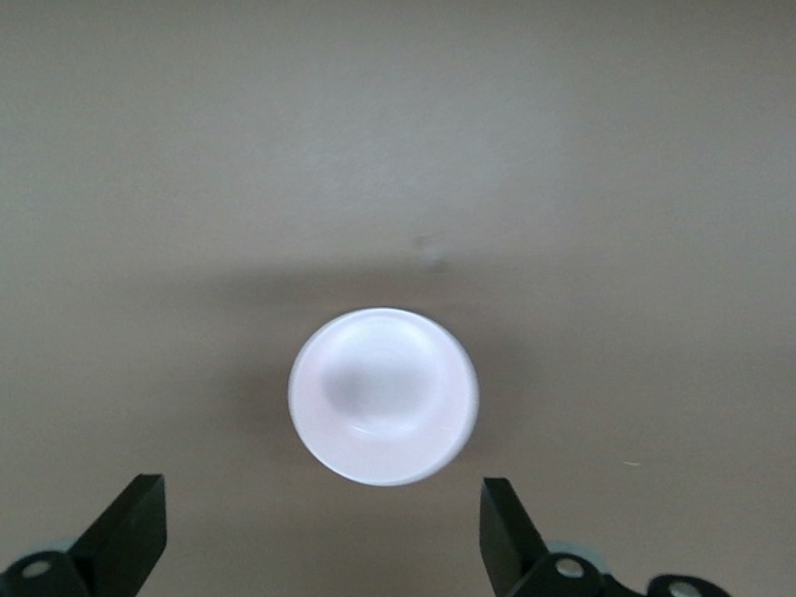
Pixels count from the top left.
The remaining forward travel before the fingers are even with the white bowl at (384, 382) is 22.6 cm.
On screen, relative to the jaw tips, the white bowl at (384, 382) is higher.
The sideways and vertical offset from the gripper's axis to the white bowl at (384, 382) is 2.8 cm right and 2.8 cm down.
